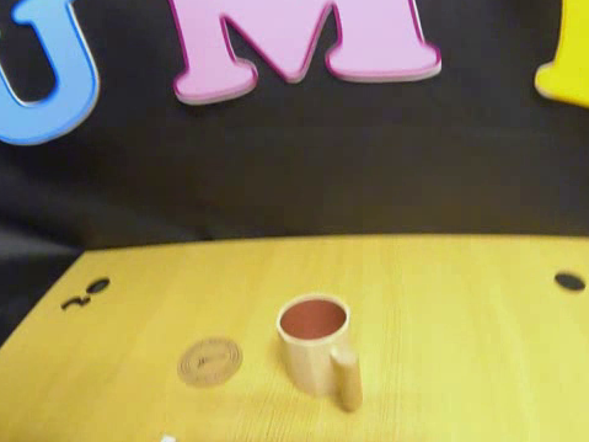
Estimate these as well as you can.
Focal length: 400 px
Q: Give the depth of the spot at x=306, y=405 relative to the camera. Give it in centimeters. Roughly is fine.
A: 39 cm
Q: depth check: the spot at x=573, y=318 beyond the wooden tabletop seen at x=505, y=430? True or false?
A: True
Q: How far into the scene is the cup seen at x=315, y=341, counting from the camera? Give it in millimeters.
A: 370 mm
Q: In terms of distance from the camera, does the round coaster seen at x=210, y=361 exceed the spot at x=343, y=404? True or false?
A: True
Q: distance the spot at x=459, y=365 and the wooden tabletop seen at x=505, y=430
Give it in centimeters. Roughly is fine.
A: 11 cm
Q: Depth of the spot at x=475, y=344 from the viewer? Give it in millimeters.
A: 431 mm
